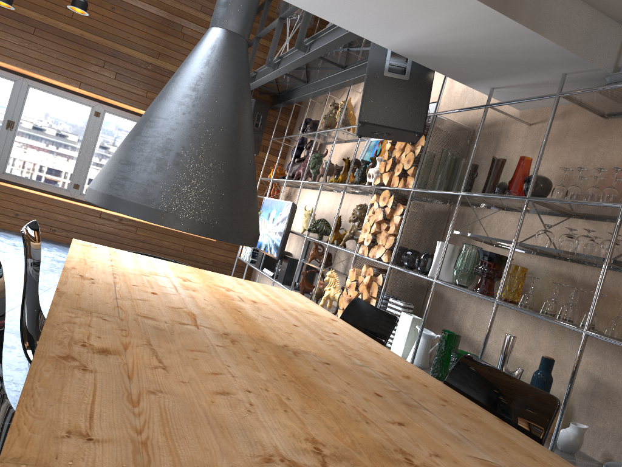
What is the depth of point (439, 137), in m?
3.96
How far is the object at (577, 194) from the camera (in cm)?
287.7
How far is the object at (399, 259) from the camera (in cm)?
400.8
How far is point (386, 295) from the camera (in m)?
3.96
